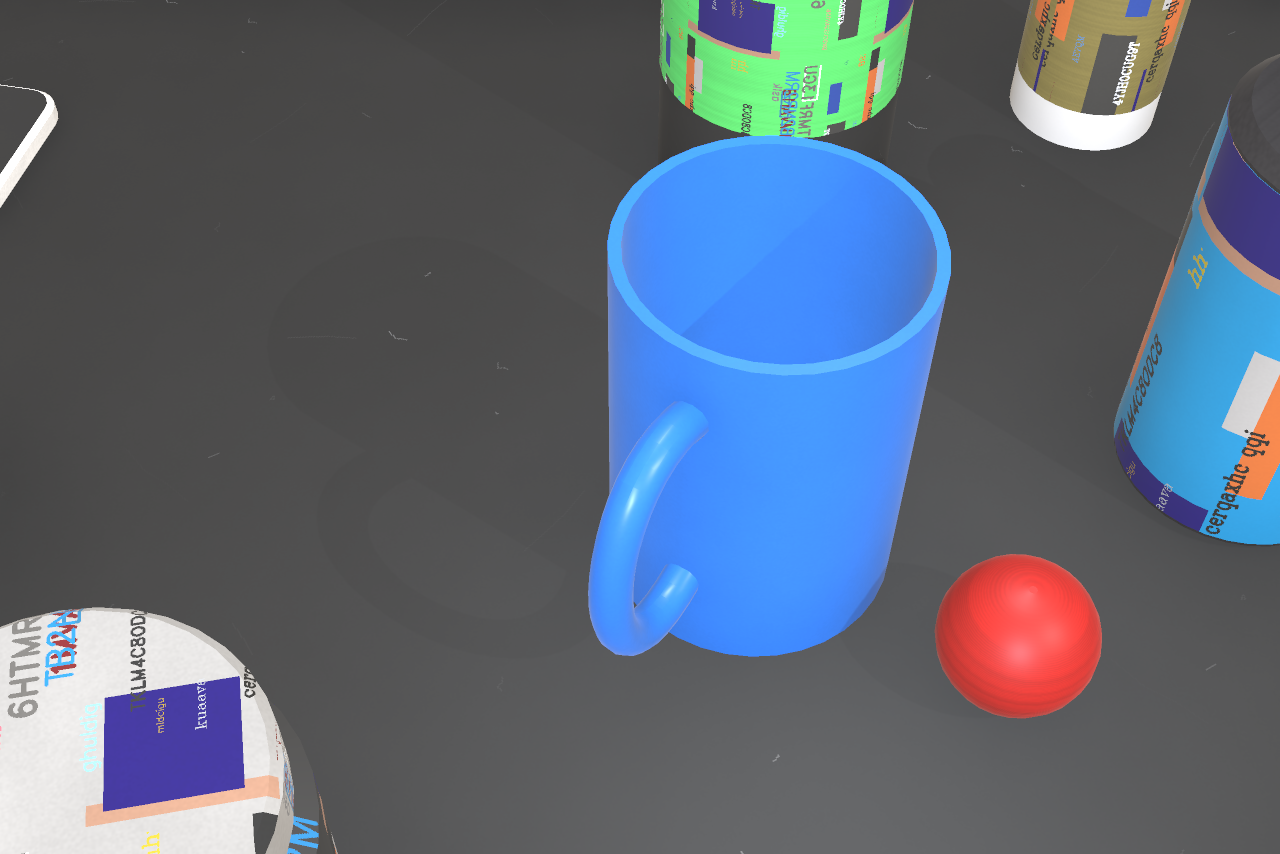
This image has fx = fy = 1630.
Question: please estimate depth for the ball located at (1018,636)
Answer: Roughly 14.9in.

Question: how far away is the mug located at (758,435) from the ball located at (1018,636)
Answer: Roughly 3.3in.

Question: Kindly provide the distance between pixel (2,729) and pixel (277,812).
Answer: Roughly 2.0in.

